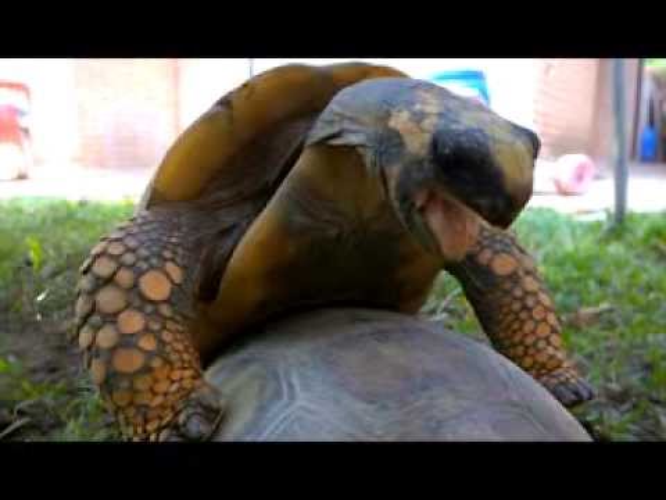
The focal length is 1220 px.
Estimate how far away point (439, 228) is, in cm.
41.5
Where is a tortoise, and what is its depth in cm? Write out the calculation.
Pixel: (312, 234)
Edges: (75, 309), (533, 167)
Size in the image = √((533 - 75)² + (309 - 167)²) = 480 px
Physical size ≈ 20.0 cm
Depth = focal length × physical size / size in the image = 1220 × 20.0 / 480 = 50.8 cm
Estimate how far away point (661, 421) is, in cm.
67.6
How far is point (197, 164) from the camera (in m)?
0.548
